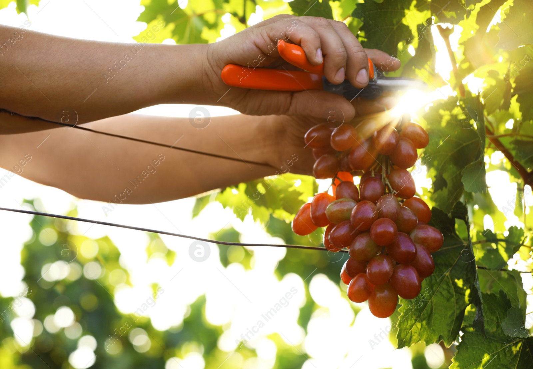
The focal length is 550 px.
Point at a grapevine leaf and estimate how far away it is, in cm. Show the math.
Location: (441, 291)
Endpoints: (424, 342), (454, 220)
Size in pixels = sqrt((454 - 424)**2 + (342 - 220)**2) = 126 px
True size ~ 12.2 cm
Depth = focal length * true size / size in pixels = 550 * 12.2 / 126 = 53.3 cm
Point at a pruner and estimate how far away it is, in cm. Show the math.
Location: (311, 78)
Endpoints: (222, 70), (427, 86)
Size in pixels = sqrt((427 - 222)**2 + (86 - 70)**2) = 206 px
True size ~ 19.9 cm
Depth = focal length * true size / size in pixels = 550 * 19.9 / 206 = 53.1 cm
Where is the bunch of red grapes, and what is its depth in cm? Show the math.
Location: (372, 210)
Endpoints: (351, 125), (394, 310)
Size in pixels = sqrt((394 - 351)**2 + (310 - 125)**2) = 190 px
True size ~ 17.8 cm
Depth = focal length * true size / size in pixels = 550 * 17.8 / 190 = 51.5 cm
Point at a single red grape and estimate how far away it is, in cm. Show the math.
Location: (406, 281)
Endpoints: (399, 264), (413, 298)
Size in pixels = sqrt((413 - 399)**2 + (298 - 264)**2) = 37 px
True size ~ 3.2 cm
Depth = focal length * true size / size in pixels = 550 * 3.2 / 37 = 47.6 cm
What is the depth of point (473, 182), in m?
0.524
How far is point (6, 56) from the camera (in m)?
0.502
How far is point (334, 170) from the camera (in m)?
0.578
